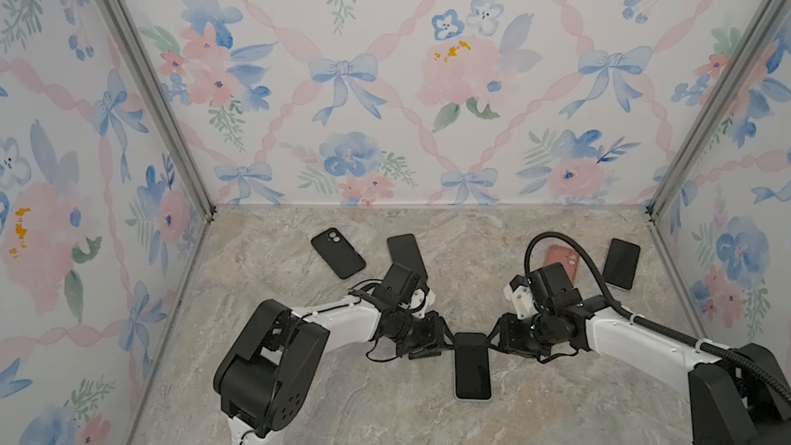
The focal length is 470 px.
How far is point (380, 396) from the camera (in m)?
0.919
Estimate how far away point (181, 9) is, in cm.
87.9
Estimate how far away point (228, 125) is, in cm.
107.7
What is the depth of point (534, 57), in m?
0.962
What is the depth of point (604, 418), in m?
0.892
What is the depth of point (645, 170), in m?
1.183
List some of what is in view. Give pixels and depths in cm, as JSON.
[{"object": "black phone", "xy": [619, 266], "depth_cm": 111.5}, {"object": "phone with pink edge", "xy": [398, 246], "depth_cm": 115.6}]
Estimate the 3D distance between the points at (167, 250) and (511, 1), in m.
0.903
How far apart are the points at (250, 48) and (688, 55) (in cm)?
88.1
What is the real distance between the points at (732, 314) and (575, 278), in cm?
31.8
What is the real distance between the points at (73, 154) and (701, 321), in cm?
130.1
